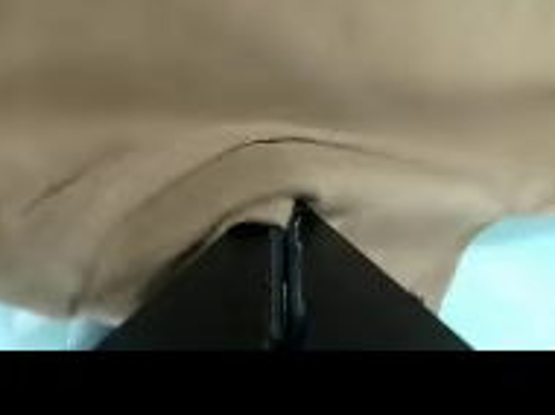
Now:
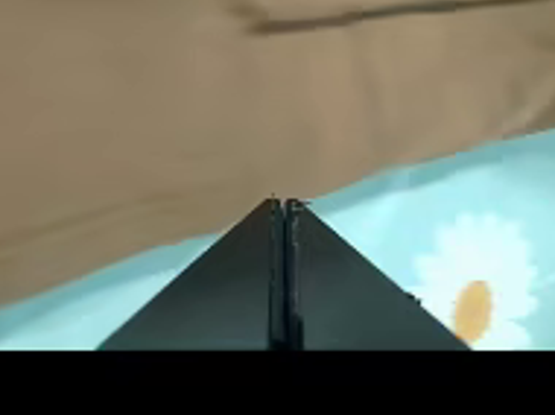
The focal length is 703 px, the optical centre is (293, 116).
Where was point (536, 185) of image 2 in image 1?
out of view
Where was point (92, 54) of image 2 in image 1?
out of view
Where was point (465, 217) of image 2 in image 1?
out of view
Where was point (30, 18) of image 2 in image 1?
out of view
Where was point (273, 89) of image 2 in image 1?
out of view
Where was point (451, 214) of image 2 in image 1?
out of view
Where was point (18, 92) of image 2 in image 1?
out of view
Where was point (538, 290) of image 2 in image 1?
out of view
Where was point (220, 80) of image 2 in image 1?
out of view
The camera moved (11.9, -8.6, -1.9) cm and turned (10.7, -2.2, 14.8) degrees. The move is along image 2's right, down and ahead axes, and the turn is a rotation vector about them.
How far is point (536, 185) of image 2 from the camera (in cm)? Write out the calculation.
Same point in image 1: out of view, so can't triangulate
Depth by eye ≈ 45.0 cm
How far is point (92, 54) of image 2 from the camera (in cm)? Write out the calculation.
Same point in image 1: out of view, so can't triangulate
Depth by eye ≈ 27.9 cm
